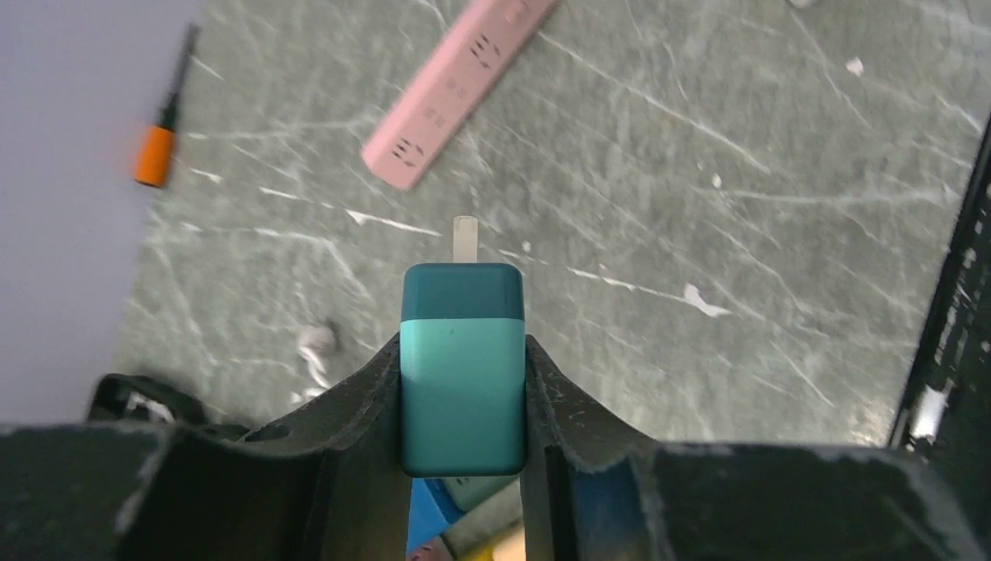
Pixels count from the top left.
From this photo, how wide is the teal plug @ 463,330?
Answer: 26 mm
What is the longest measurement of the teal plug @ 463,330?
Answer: 44 mm
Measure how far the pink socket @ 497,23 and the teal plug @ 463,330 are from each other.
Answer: 343 mm
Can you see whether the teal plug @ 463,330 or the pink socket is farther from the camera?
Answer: the pink socket
